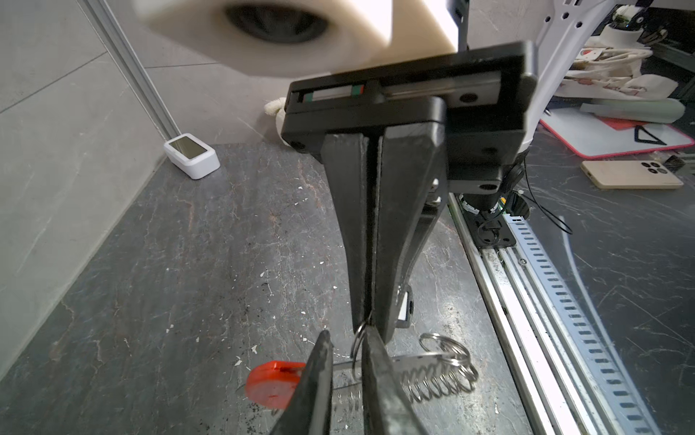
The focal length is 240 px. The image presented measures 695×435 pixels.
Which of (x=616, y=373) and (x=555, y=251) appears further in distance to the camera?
(x=555, y=251)

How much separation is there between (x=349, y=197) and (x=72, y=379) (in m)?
0.505

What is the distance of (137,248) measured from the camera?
0.474 metres

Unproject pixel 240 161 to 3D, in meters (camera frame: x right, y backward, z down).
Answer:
(-0.280, -0.641, -0.109)

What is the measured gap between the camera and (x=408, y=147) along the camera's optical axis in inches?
3.35

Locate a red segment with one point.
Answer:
(274, 384)

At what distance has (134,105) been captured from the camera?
60.5 centimetres

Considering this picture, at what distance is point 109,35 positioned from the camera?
53.5 cm

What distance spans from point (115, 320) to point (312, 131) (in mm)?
494

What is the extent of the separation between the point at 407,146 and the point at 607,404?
43.8cm

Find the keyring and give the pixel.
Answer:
(459,362)

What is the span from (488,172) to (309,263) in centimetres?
36.5

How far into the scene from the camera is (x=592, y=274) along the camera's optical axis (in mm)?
400

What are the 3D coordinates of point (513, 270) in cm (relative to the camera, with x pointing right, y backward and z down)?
(28.2, -41.1, 10.2)

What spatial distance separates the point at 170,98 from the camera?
661 mm

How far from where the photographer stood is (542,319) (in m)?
0.361

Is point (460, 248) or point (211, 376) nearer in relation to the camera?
point (211, 376)

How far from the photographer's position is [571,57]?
0.317 metres

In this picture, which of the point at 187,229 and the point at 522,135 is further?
the point at 187,229
